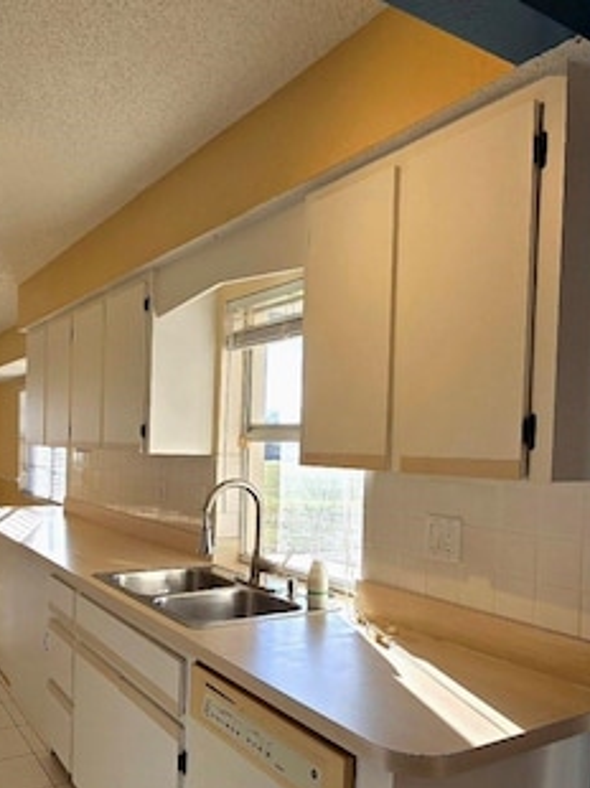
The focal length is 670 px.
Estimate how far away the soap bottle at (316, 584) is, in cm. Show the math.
Endpoints: (317, 558), (317, 610)
Actual size ~ 15.7 cm
Apparent size = 610 - 558 = 52 px
Depth = focal length * actual size / apparent size = 670 * 15.7 / 52 = 202.3 cm
